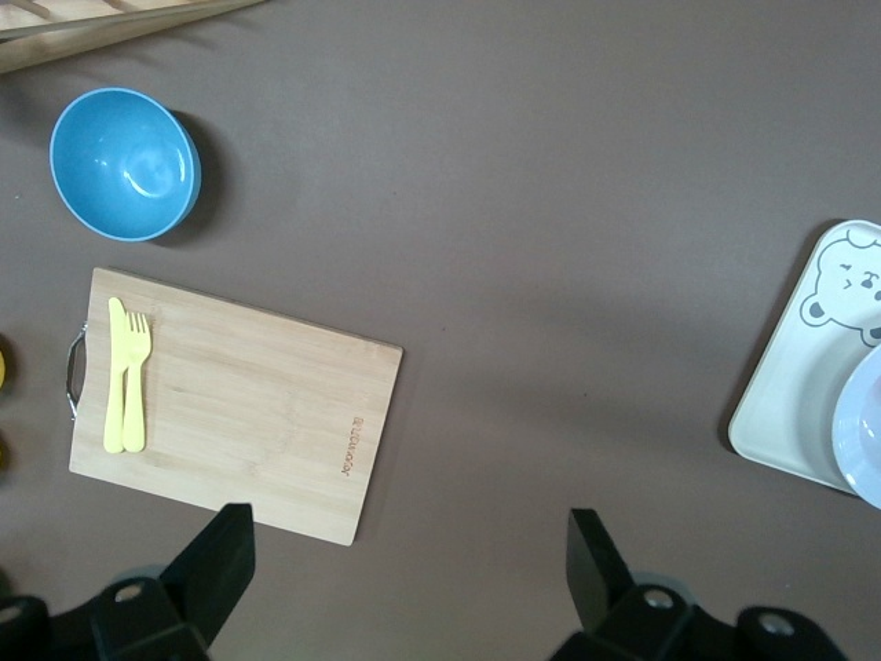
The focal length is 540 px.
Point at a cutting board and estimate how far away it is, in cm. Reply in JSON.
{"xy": [267, 405], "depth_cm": 57.1}
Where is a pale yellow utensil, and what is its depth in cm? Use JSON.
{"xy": [139, 329], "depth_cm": 55.4}
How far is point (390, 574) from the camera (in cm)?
62.2
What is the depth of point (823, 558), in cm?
60.2
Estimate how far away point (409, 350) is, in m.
0.568
